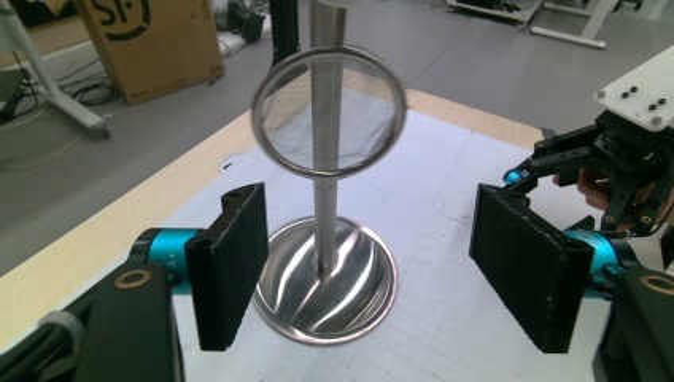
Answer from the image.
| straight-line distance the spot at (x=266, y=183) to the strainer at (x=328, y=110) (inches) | 10.8 |
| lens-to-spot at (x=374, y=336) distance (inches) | 12.1 |
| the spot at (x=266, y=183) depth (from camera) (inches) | 17.2 |
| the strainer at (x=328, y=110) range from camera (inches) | 6.9 |
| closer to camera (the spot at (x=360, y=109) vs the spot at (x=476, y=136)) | spot at (x=360, y=109) |
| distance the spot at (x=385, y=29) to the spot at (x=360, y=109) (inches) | 104.1 |
